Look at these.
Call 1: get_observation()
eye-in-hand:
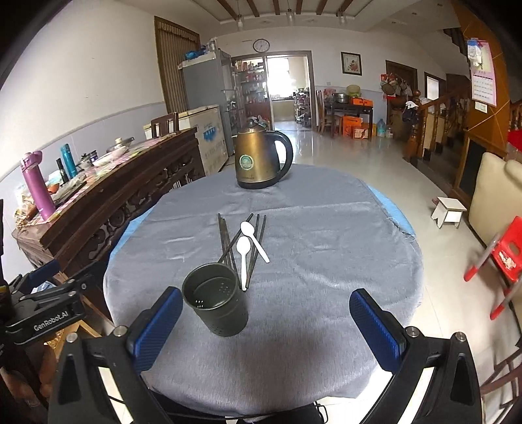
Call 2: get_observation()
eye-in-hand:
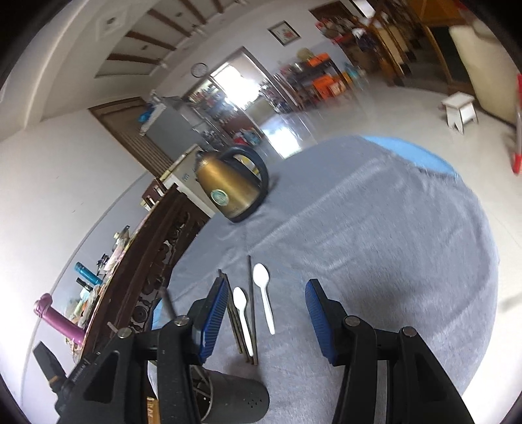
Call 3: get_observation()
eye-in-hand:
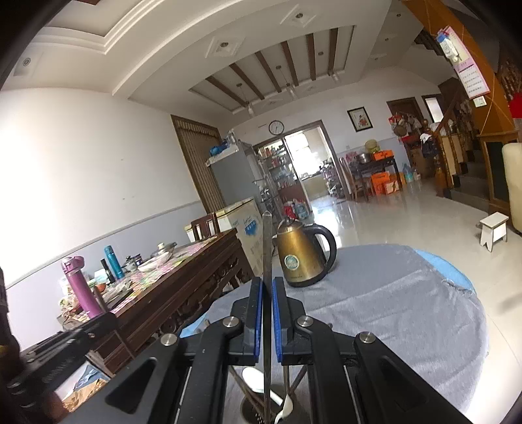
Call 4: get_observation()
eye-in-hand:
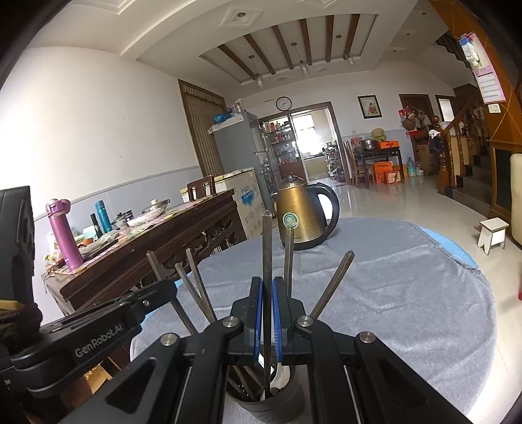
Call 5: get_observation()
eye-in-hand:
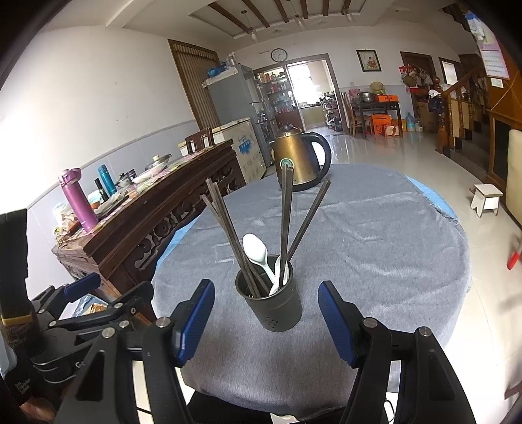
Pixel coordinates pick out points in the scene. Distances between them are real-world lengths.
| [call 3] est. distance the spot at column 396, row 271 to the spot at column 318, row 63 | 3882 mm. |
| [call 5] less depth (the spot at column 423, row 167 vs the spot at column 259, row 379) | The spot at column 259, row 379. |
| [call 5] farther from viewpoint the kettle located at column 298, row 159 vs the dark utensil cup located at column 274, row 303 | The kettle. |
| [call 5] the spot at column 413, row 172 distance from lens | 1798 mm. |
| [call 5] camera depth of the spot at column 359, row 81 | 3241 mm. |
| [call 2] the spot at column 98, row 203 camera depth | 1453 mm. |
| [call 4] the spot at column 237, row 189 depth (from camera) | 2123 mm. |
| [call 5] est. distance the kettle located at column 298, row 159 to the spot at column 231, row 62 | 2913 mm. |
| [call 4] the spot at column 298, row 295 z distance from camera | 421 mm. |
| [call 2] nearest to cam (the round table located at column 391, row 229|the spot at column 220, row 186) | The round table located at column 391, row 229. |
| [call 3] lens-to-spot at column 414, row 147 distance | 3545 mm. |
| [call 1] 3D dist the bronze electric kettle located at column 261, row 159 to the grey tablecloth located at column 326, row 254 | 380 mm. |
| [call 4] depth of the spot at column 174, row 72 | 2011 mm. |
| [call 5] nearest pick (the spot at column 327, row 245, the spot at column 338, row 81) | The spot at column 327, row 245. |
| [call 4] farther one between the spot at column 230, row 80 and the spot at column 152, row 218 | The spot at column 230, row 80. |
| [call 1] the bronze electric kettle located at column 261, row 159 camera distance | 623 mm. |
